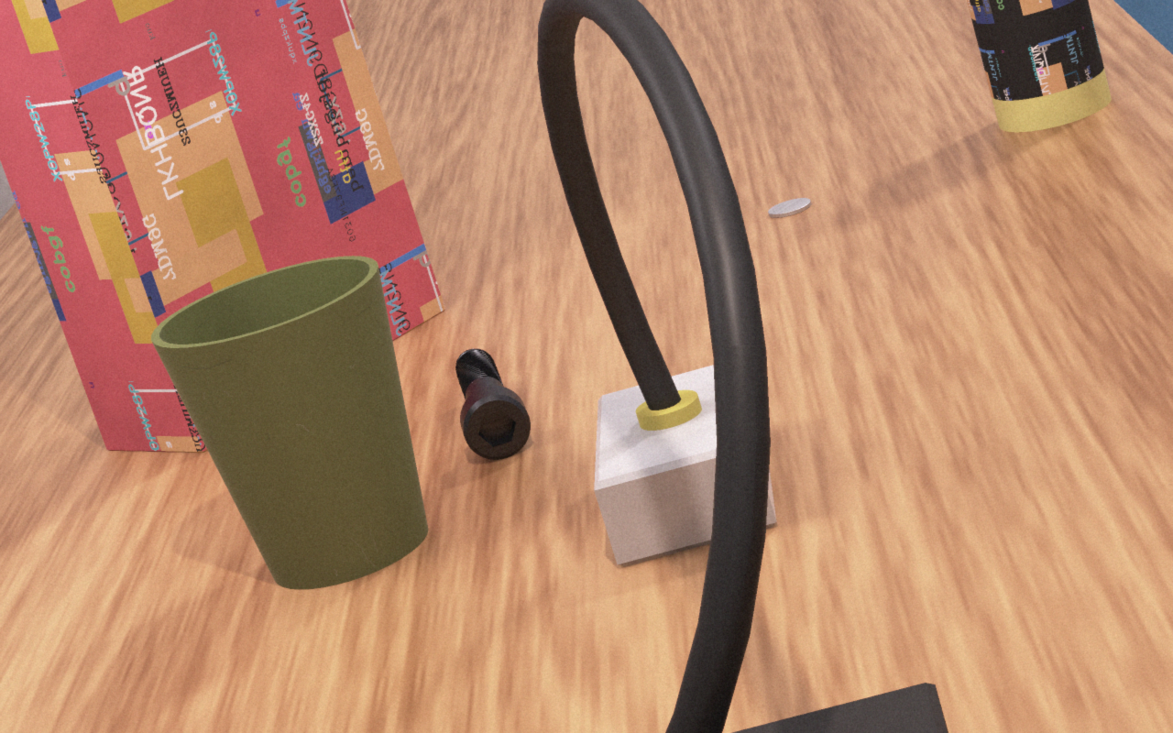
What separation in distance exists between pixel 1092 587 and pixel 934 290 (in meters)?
0.303

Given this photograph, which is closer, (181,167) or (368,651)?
(368,651)

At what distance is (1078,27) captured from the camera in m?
1.193

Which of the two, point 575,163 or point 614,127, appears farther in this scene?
point 614,127

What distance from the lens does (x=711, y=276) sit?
0.559 meters

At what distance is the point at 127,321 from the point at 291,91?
0.404ft

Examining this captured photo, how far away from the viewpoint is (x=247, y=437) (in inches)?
35.16

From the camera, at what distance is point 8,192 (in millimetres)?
3453

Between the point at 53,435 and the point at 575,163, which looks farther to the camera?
the point at 53,435

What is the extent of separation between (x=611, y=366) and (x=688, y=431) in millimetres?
195

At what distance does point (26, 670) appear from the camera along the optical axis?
3.032 ft

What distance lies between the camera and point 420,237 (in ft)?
3.923

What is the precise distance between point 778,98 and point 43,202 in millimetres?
452

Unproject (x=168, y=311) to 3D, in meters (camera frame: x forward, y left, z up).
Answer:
(1.094, 0.169, 0.022)

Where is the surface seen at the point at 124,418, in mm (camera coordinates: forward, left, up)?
(1133, 194, -22)

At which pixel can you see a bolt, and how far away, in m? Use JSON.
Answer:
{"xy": [489, 409], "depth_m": 0.981}

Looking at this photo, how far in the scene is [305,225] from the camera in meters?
1.148

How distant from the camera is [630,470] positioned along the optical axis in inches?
33.28

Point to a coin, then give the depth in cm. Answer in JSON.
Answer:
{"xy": [789, 208], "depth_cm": 119.3}
